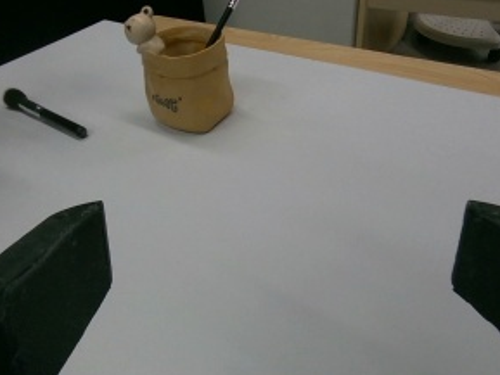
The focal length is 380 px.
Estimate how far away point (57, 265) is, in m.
0.069
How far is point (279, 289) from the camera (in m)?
0.225
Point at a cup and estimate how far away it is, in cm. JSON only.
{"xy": [187, 83], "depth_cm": 32.3}
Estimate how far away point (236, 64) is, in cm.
46.1
